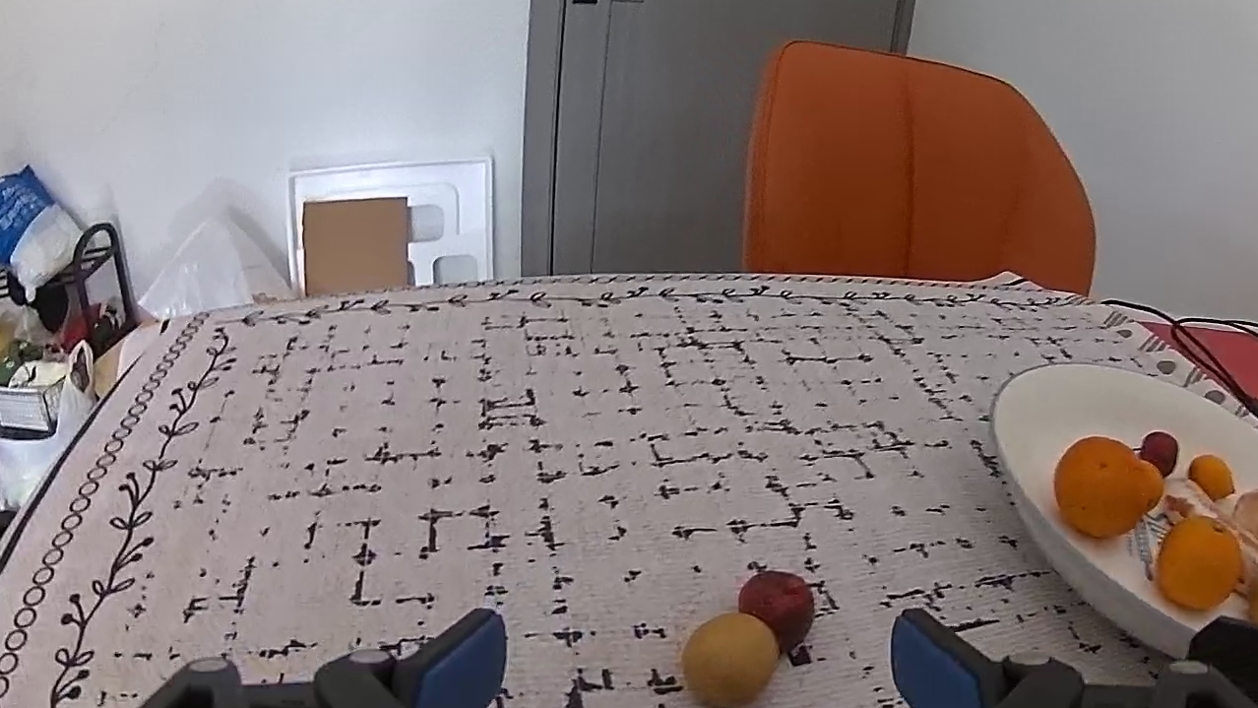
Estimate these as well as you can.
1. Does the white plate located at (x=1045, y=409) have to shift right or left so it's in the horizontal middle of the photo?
Left.
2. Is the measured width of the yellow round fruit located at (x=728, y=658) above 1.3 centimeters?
Yes.
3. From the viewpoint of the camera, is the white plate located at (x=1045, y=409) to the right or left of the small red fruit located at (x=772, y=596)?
Right.
